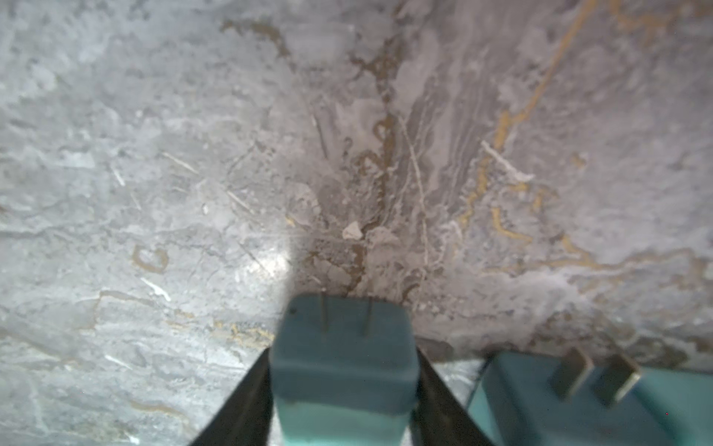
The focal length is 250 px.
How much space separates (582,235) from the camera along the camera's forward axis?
0.070 metres

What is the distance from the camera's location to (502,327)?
0.280 ft

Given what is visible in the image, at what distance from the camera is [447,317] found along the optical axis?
0.086 meters

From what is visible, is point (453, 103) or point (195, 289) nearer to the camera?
point (453, 103)

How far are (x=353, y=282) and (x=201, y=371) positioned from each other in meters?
0.086

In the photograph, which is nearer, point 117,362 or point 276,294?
point 276,294

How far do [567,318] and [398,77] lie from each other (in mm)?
89

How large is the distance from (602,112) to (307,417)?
0.108 m

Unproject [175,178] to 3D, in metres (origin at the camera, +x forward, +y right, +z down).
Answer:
(0.077, -0.052, -0.012)

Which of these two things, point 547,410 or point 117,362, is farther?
point 117,362

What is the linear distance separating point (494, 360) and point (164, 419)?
0.541 ft

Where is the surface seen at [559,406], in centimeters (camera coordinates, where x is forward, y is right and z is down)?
(7.4, 6.4, 5.1)

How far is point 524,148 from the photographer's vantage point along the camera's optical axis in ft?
0.207

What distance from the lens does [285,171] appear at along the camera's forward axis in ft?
0.237

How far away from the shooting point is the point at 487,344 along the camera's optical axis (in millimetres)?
89

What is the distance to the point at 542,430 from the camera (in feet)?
0.225

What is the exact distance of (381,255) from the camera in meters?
0.080

